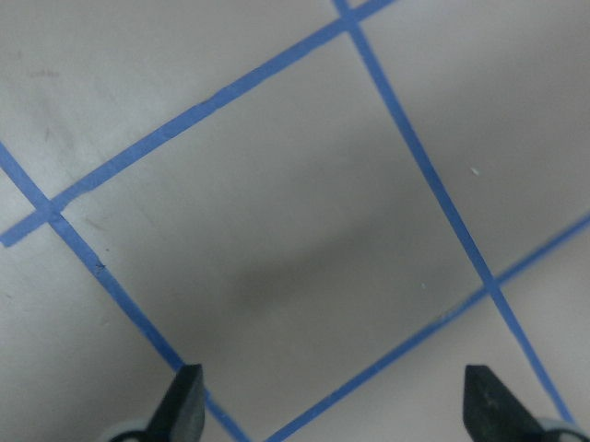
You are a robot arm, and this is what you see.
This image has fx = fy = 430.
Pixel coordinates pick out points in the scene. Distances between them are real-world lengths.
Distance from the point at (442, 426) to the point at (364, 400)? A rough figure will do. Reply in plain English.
Approximately 0.08 m.

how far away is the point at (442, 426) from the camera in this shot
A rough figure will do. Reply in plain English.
The depth is 0.38 m.

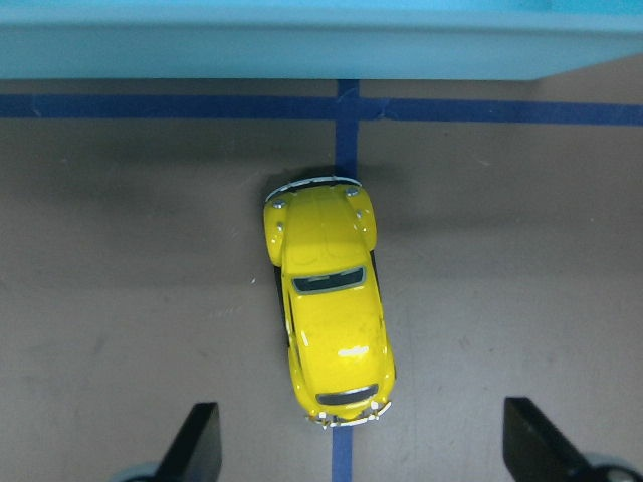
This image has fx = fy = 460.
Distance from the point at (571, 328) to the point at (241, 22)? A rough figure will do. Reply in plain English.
Approximately 0.22 m.

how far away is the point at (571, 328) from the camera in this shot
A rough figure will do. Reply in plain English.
The depth is 0.24 m.

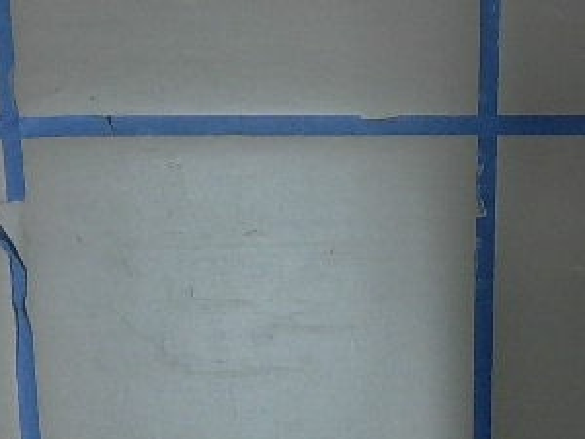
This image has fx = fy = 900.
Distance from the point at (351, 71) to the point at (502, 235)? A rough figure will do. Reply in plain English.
Approximately 0.11 m.

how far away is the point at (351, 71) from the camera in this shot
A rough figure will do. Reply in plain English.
The depth is 0.45 m.

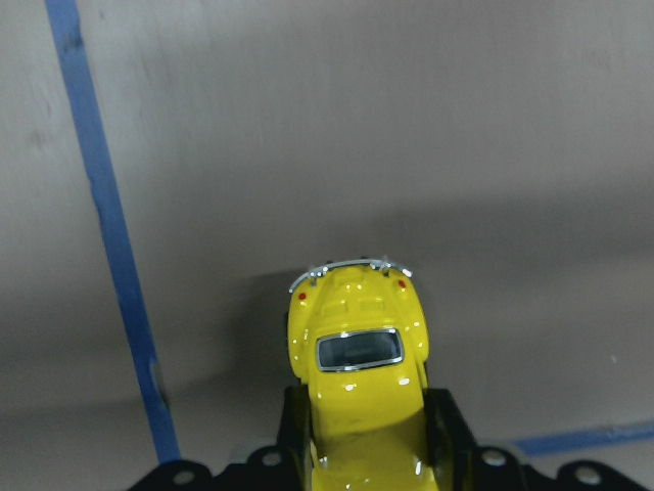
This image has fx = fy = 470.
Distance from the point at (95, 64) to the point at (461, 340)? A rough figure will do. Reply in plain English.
Approximately 0.18 m.

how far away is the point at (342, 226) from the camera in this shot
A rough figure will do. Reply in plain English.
The depth is 0.19 m.

